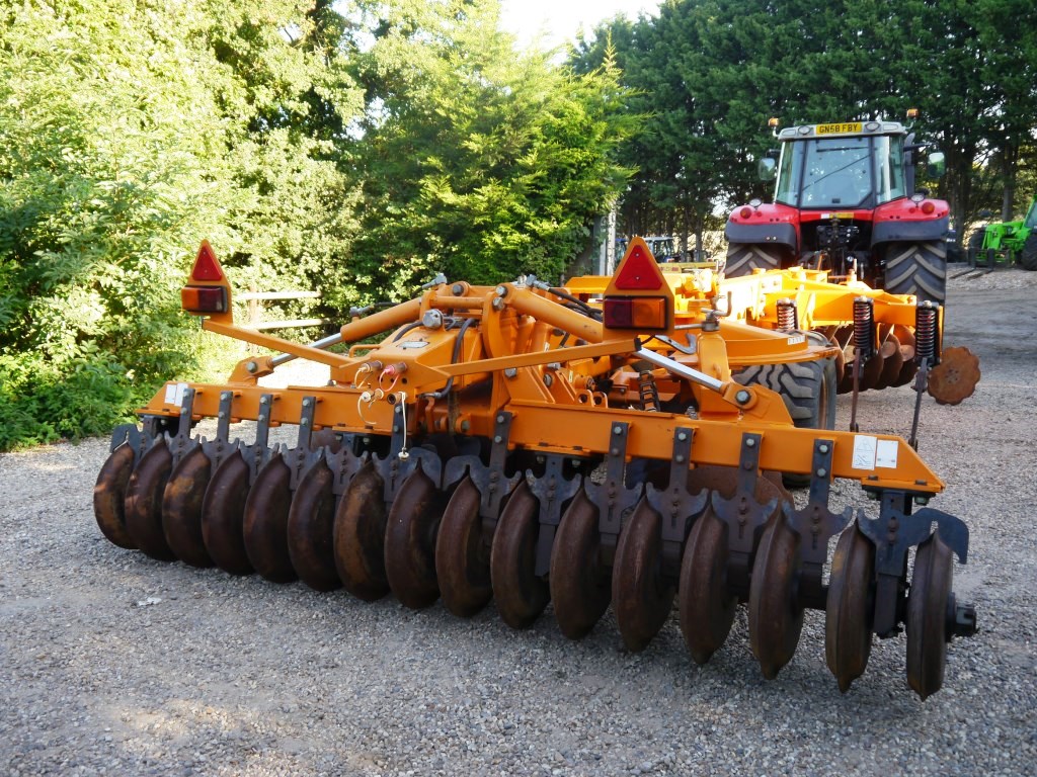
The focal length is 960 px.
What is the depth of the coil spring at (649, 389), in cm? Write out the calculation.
Edge pixels: (645, 371), (651, 411)
Actual size ~ 20.0 cm
Size in pixels = sqrt((651 - 645)**2 + (411 - 371)**2) = 40 px
Distance from the camera = focal length * actual size / size in pixels = 960 * 20.0 / 40 = 480.0 cm
